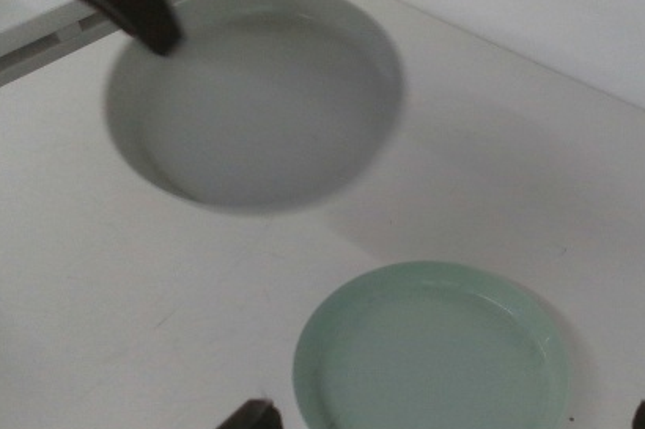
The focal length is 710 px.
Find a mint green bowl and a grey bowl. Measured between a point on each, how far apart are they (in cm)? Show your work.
Mint green bowl: at (431, 374), depth ≈ 48.8 cm
Grey bowl: at (249, 109), depth ≈ 44.7 cm
Gap in the image plane ≈ 20.9 cm
Depth gap = 48.8 - 44.7 = 4.1 cm
Distance = √(gap in the image plane² + depth gap²) = √(20.9² + 4.1²) = 21.3 cm
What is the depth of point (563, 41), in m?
0.717
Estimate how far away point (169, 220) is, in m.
0.586
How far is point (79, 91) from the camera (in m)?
0.704
